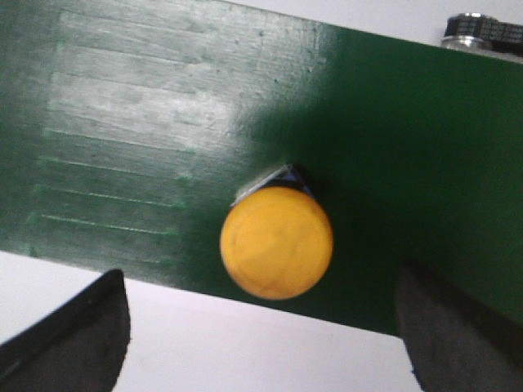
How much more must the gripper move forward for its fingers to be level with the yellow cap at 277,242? 0.7 in forward.
